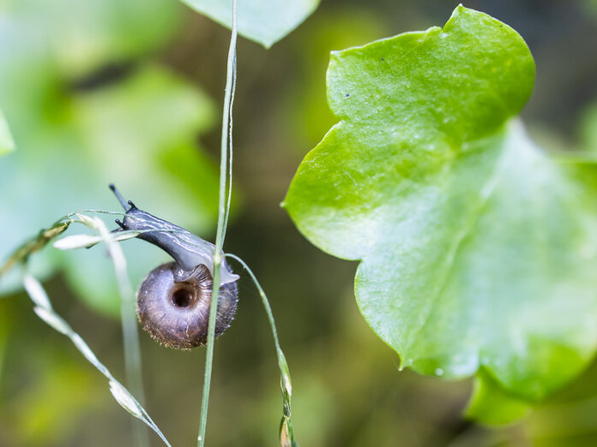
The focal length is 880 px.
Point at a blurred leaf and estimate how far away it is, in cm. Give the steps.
Pixel: (466, 212)
Edge pixels: (352, 48), (579, 370)
Size in pixels = sqrt((579 - 352)^2 + (370 - 48)^2) = 394 px
True size ≈ 3.3 cm
Distance = focal length * true size / size in pixels = 880 * 3.3 / 394 = 7.4 cm
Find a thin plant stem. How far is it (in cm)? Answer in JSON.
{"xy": [284, 368], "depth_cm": 6.1}
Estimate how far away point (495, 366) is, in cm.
7.8
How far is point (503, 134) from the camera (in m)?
0.079
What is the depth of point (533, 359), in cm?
8.0
